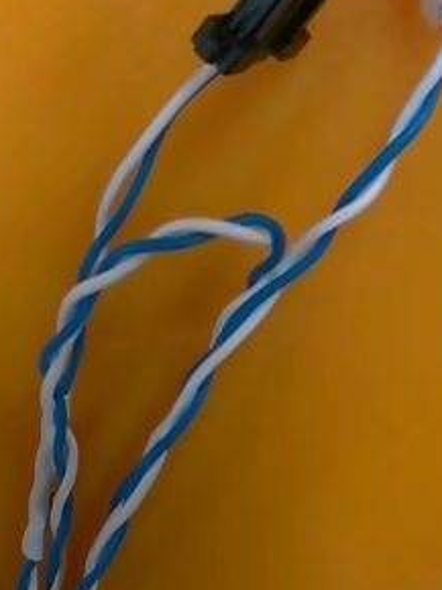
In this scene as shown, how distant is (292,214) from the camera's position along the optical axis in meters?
0.083

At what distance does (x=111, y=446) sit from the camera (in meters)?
0.088

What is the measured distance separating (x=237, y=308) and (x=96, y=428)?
21 millimetres

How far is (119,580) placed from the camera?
93 millimetres

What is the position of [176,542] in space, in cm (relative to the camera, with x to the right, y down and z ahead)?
(-0.5, 2.9, 9.2)

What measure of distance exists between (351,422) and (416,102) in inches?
1.33

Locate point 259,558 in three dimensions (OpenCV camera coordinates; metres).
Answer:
(0.004, 0.031, 0.093)

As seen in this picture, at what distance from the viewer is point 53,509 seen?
86 millimetres

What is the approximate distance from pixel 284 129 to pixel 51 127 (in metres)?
0.023

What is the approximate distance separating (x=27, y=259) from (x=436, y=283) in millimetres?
42

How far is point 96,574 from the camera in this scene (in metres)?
0.090

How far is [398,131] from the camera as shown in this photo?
8.0cm

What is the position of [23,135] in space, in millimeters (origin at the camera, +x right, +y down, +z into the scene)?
(-20, -16, 79)

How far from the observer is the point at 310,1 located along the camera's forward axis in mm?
70

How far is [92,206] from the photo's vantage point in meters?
0.081

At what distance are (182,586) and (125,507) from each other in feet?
0.046

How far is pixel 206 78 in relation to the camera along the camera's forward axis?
0.076m

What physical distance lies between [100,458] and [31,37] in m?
0.045
